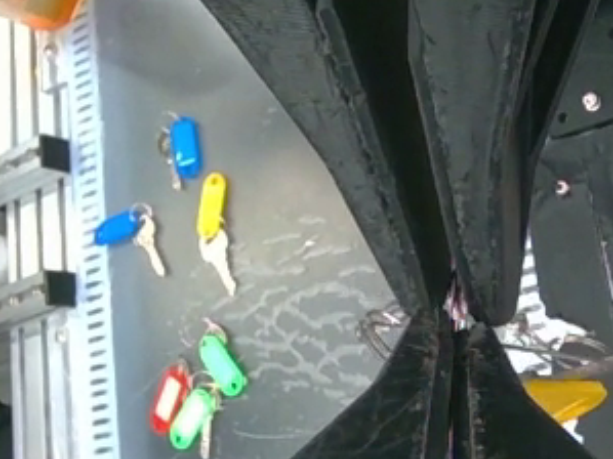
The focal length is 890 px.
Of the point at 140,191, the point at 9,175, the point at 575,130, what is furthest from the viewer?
the point at 9,175

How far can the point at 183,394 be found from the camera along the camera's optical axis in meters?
0.660

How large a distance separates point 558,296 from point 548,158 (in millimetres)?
82

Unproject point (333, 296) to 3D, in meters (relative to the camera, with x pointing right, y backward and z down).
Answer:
(0.020, -0.593, 0.044)

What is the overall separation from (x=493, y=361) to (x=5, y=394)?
835 mm

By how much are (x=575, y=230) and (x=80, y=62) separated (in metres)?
0.478

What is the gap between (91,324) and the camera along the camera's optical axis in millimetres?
742

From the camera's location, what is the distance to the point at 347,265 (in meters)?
0.589

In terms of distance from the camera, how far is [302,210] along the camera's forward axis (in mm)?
621

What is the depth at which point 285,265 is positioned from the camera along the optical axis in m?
0.623

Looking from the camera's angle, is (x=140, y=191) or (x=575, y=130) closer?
(x=575, y=130)

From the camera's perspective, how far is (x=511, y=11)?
10.1cm

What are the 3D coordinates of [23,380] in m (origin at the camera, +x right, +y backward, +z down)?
(-0.227, -0.787, 0.125)

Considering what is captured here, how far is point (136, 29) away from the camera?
0.758 m

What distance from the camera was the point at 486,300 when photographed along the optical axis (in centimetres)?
13.7

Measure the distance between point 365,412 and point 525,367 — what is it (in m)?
0.422

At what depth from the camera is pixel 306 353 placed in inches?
23.63

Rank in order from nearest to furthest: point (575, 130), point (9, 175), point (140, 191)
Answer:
1. point (575, 130)
2. point (140, 191)
3. point (9, 175)

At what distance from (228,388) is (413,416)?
54.8cm

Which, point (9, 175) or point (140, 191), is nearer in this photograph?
point (140, 191)

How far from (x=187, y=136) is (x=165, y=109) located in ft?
0.132

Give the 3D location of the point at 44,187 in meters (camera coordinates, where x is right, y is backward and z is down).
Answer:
(-0.214, -0.797, -0.036)
